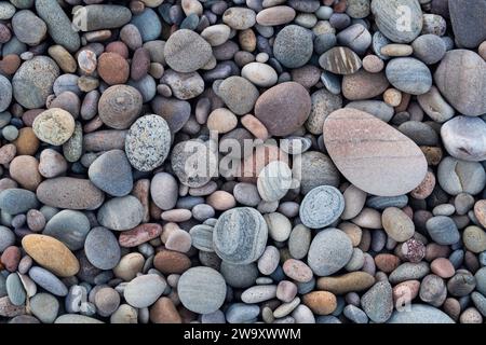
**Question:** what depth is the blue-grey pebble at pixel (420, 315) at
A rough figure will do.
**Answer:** Approximately 80 centimeters.

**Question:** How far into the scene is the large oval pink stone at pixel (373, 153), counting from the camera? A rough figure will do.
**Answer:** Approximately 82 centimeters.

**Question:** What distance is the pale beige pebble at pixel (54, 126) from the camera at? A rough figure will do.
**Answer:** Approximately 80 centimeters.

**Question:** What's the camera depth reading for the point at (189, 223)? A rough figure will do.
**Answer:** Approximately 82 centimeters.

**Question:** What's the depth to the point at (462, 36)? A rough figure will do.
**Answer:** Approximately 83 centimeters.

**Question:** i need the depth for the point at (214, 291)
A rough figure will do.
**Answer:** Approximately 79 centimeters.

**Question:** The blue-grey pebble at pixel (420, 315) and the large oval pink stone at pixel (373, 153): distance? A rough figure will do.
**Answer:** Approximately 17 centimeters.

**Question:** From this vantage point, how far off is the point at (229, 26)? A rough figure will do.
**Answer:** Approximately 83 centimeters.

